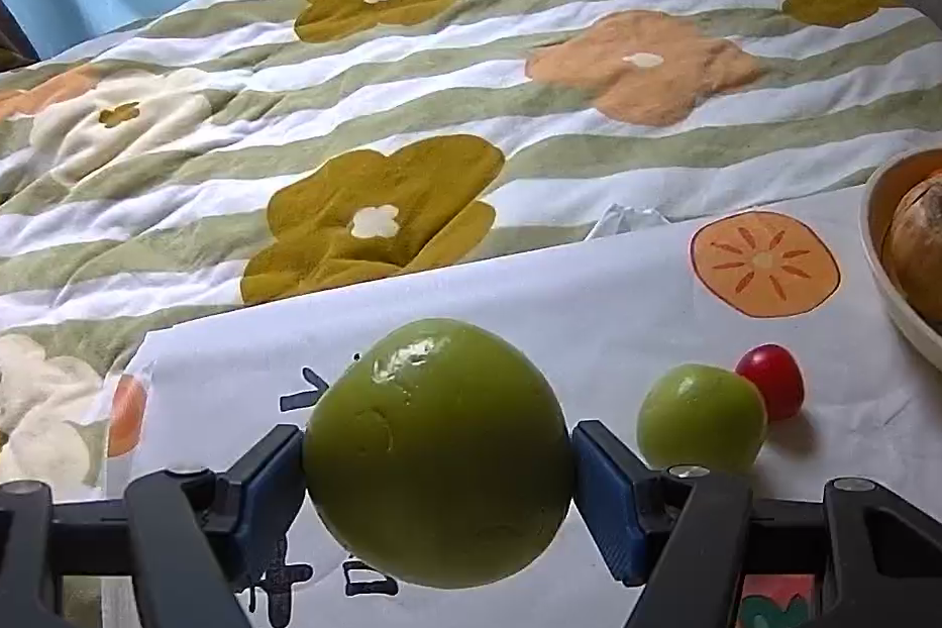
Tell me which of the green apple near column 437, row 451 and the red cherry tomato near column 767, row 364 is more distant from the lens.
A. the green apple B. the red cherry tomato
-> B
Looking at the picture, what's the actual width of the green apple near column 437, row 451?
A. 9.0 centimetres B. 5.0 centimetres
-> B
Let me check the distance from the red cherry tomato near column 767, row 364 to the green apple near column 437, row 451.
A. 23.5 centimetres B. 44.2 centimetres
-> A
